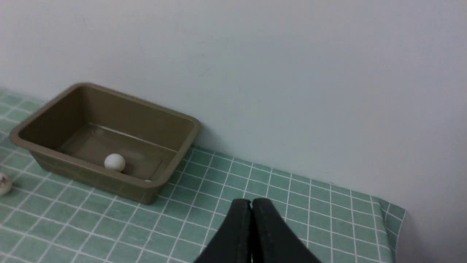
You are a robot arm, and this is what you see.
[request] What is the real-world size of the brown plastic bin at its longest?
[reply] Roughly 31.2 cm.
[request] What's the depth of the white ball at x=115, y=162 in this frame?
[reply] Roughly 67.3 cm.
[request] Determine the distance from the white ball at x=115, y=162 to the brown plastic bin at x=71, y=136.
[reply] Roughly 16.3 cm.
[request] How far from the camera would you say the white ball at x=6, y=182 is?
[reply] Roughly 60.5 cm.
